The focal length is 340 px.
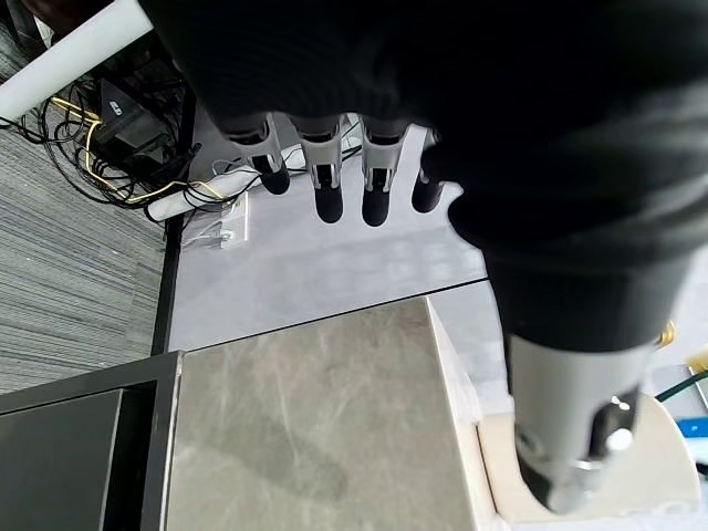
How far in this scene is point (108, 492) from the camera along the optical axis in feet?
0.685

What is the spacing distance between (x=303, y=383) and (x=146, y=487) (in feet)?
0.367

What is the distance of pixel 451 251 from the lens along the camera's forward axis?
66.9 centimetres

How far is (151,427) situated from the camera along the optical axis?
232mm

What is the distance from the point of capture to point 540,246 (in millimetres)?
55

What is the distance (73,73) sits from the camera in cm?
57.1

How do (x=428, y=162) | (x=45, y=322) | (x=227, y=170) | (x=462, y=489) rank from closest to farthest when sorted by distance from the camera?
(x=428, y=162) → (x=462, y=489) → (x=45, y=322) → (x=227, y=170)

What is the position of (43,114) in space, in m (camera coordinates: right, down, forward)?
(-0.639, -0.346, 0.703)

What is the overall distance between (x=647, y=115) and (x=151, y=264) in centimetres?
101.1

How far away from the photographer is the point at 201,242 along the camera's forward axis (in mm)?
867

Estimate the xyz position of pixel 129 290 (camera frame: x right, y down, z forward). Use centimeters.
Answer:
(-54.9, 1.2, 83.7)

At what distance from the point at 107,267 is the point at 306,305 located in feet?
1.572

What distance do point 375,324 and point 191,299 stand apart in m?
0.733

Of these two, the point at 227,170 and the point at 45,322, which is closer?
the point at 45,322

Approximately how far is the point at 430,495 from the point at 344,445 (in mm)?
46

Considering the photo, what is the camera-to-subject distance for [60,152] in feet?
2.423

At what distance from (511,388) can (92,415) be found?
268 millimetres

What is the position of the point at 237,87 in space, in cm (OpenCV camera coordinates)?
(-2.2, -3.6, 6.3)

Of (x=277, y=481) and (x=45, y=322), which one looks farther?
(x=45, y=322)

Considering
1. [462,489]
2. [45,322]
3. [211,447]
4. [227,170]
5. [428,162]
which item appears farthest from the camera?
[227,170]

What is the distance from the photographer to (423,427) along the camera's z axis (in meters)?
0.166

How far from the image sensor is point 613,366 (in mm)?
65

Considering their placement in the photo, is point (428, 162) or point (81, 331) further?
point (81, 331)
